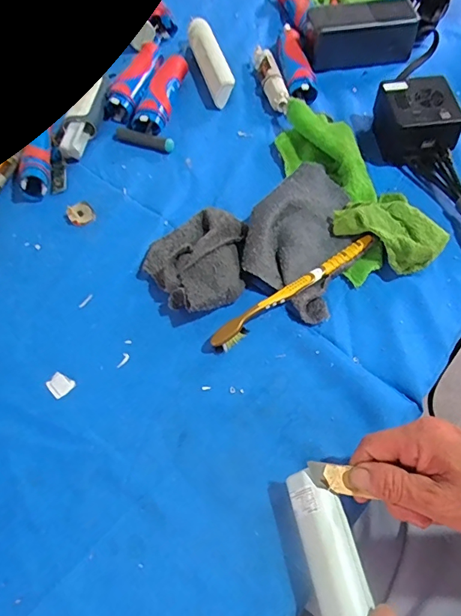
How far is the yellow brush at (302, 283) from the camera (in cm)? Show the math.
Edges: (212, 347), (371, 234)
Physical size across the line of sight ≈ 17.9 cm
Size in pixels = √((371 - 212)² + (347 - 234)²) = 195 px
Focal length ≈ 450 px
Depth = focal length × physical size / size in pixels = 450 × 17.9 / 195 = 41.3 cm
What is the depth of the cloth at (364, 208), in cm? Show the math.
Edges: (288, 103), (433, 261)
Physical size across the line of sight ≈ 21.8 cm
Size in pixels = √((433 - 288)² + (261 - 103)²) = 214 px
Depth = focal length × physical size / size in pixels = 450 × 21.8 / 214 = 45.8 cm
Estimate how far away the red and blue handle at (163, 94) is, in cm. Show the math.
Edges: (177, 53), (145, 132)
Physical size across the line of sight ≈ 10.0 cm
Size in pixels = √((177 - 145)² + (132 - 53)²) = 85 px
Depth = focal length × physical size / size in pixels = 450 × 10.0 / 85 = 52.9 cm
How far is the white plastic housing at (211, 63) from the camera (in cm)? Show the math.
Edges: (192, 18), (227, 102)
Physical size across the line of sight ≈ 11.1 cm
Size in pixels = √((227 - 192)² + (102 - 18)²) = 91 px
Depth = focal length × physical size / size in pixels = 450 × 11.1 / 91 = 54.9 cm
